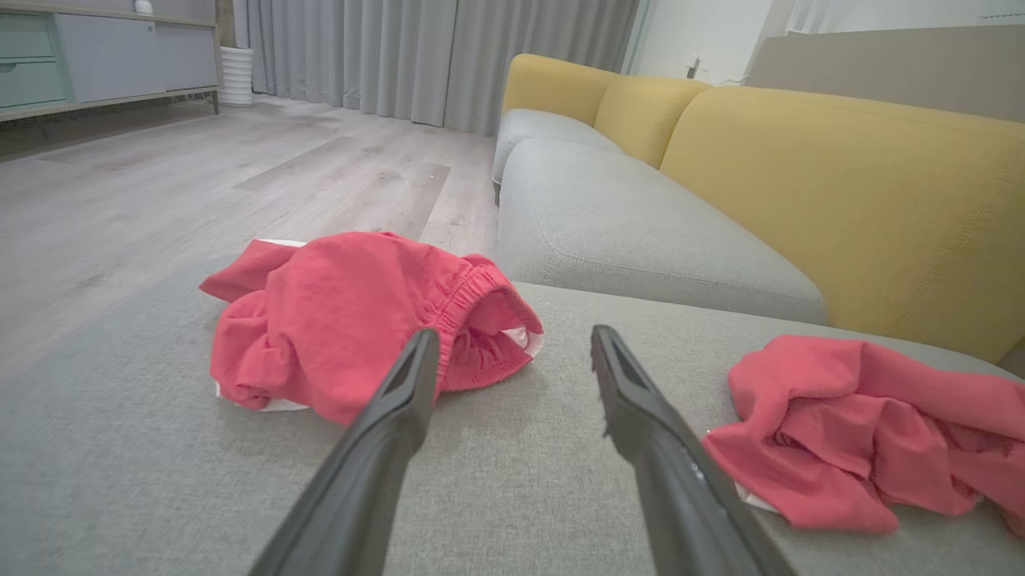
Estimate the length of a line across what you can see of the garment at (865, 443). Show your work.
Real size ≈ 10.8 cm
Opposite edges: (861, 531), (870, 341)
Size in pixels = √((870 - 861)² + (531 - 341)²) = 190 px
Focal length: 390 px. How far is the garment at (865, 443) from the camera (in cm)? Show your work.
Depth = focal length · real size / size in pixels = 390 · 10.8 / 190 = 22.2 cm
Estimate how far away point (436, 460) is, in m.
0.21
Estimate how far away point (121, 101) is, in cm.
165.9
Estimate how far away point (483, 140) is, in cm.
324.3
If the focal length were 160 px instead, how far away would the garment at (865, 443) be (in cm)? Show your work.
Depth = focal length · real size / size in pixels = 160 · 10.8 / 190 = 9.1 cm
